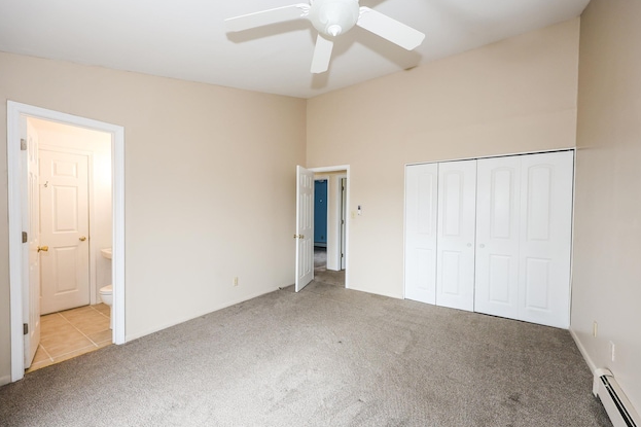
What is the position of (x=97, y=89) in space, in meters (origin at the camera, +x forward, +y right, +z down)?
(2.61, -2.03, -1.13)

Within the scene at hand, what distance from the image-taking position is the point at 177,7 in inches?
84.1

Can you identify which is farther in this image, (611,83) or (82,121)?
(82,121)

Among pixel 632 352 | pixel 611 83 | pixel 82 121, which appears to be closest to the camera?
pixel 632 352

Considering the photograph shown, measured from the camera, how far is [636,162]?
5.64 ft

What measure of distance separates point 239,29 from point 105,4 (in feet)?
3.46

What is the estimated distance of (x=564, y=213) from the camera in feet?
9.76

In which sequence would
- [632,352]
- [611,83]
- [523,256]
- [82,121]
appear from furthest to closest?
[523,256] > [82,121] > [611,83] > [632,352]

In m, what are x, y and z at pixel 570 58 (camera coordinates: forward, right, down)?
(2.89, 2.45, -1.52)

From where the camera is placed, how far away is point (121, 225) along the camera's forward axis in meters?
2.74

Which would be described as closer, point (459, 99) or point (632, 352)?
point (632, 352)

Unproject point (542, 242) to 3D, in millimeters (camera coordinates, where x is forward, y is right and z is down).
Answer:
(3085, 2339, 305)

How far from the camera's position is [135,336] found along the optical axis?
2829 millimetres

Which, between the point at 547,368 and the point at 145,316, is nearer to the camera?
the point at 547,368

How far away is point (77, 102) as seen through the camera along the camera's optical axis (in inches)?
98.1

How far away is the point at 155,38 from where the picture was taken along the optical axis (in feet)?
8.00

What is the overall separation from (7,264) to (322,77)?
3.66 m

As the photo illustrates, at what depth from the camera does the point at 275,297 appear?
4030mm

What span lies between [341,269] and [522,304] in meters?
3.21

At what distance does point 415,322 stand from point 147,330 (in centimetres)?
283

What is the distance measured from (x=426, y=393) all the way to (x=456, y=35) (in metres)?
3.25

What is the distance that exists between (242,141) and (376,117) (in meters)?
1.90

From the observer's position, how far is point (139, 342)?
2761 millimetres
